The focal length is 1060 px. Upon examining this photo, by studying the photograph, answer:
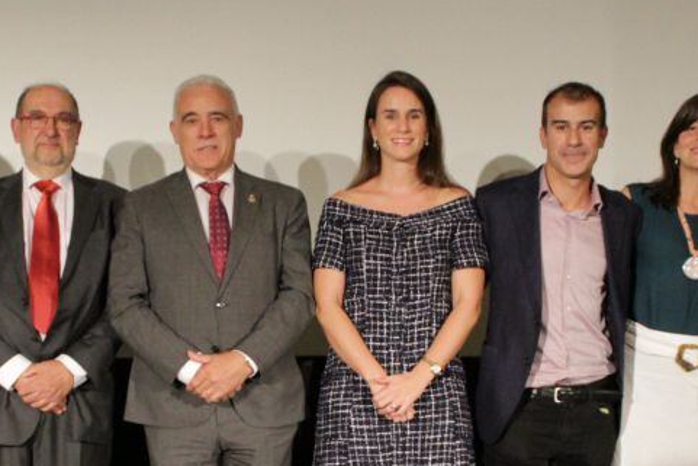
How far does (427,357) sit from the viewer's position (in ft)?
8.83

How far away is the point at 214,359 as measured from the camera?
2.63 m

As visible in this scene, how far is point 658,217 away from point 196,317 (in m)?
1.29

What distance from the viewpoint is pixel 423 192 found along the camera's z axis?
2.83m

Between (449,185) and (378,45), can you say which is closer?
(449,185)

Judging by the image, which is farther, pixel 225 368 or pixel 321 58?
pixel 321 58

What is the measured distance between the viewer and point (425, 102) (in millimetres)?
2793

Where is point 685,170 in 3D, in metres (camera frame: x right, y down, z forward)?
(0.92, -0.17, 3.01)

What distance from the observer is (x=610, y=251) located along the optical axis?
2.85 metres

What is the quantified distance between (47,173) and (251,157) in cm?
90

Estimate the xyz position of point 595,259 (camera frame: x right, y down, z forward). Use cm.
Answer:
(65, 7, 284)

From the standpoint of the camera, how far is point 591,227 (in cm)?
287

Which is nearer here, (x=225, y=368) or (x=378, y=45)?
(x=225, y=368)

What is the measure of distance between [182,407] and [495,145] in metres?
1.54

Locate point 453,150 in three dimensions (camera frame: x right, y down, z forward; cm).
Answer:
(35, -27, 366)

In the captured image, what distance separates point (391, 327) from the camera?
2722mm

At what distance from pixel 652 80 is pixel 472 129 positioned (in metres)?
0.65

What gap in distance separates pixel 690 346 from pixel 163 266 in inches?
56.2

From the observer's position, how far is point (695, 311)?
2.91 m

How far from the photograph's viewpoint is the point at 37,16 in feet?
11.6

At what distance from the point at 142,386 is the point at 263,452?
1.19 feet
